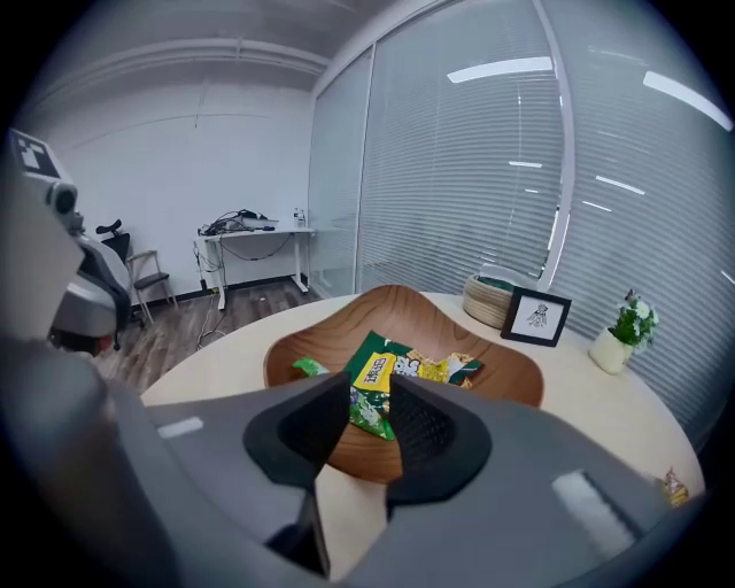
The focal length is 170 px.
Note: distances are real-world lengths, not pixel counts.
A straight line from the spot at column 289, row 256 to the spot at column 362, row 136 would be 160 cm long.
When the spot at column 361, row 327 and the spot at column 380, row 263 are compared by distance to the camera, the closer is the spot at column 361, row 327.
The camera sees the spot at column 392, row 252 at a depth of 97 cm.
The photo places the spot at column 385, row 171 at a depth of 89 cm.
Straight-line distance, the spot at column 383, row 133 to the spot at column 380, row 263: 81 cm.
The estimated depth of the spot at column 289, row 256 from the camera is 207 cm.
